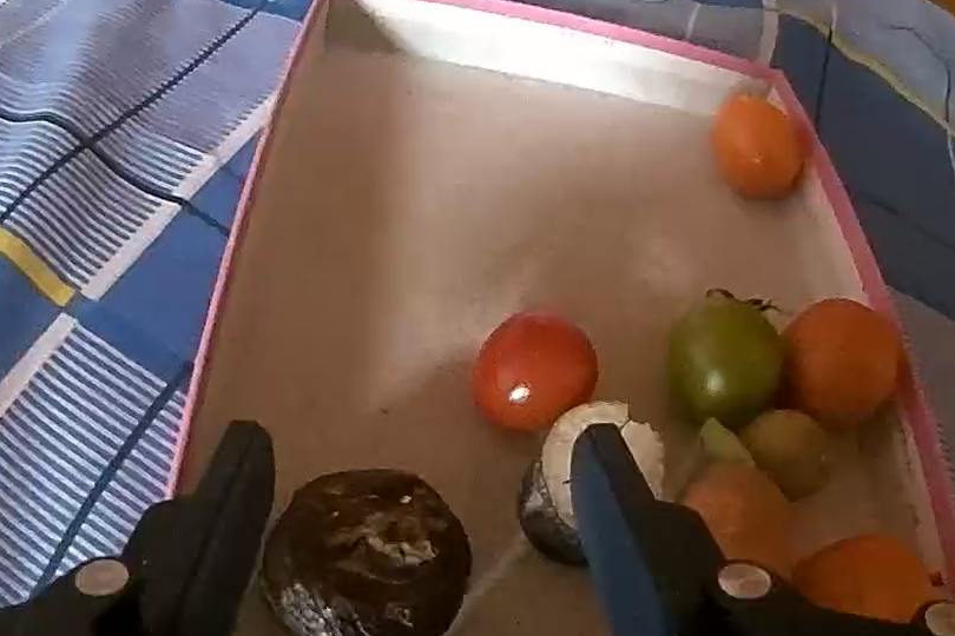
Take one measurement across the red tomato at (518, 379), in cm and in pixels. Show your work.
Physical size ≈ 3.0 cm
Opposite edges: (479, 407), (584, 334)
Size in pixels = √((584 − 479)² + (407 − 334)²) = 128 px
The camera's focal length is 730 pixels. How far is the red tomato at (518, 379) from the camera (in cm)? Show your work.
Distance = focal length × physical size / size in pixels = 730 × 3.0 / 128 = 17.1 cm
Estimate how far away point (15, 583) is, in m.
0.133
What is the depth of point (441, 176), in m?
0.230
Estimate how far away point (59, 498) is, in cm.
14.8
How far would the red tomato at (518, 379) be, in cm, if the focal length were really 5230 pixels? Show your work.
Distance = focal length × physical size / size in pixels = 5230 × 3.0 / 128 = 122.6 cm
